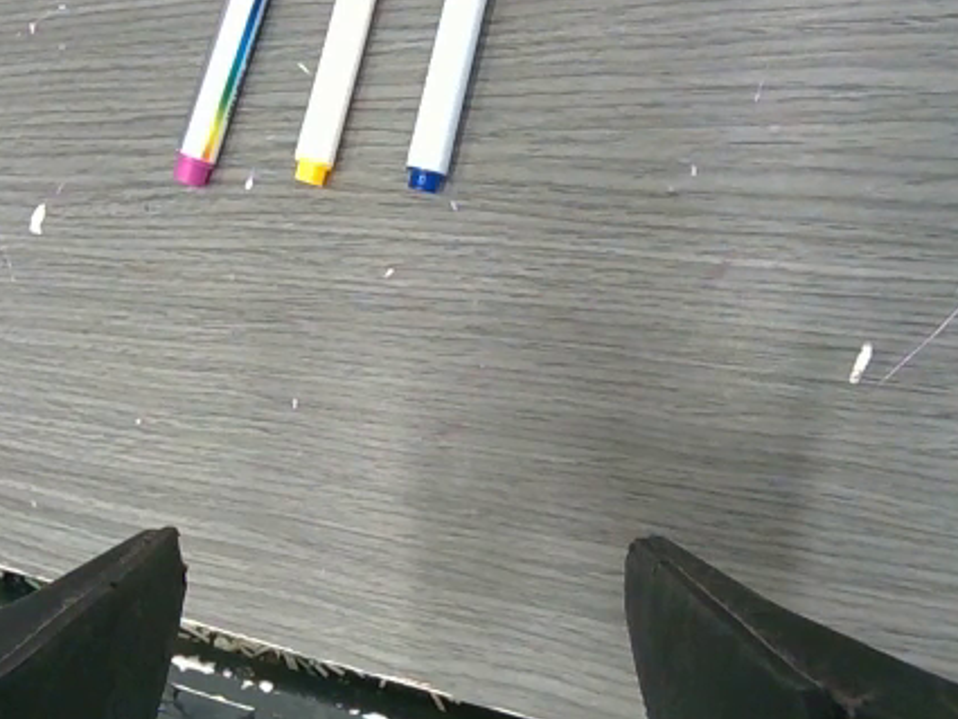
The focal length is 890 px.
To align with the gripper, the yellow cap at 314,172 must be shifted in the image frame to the right.
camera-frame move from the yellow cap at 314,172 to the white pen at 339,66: 7 millimetres right, 25 millimetres up and 6 millimetres back
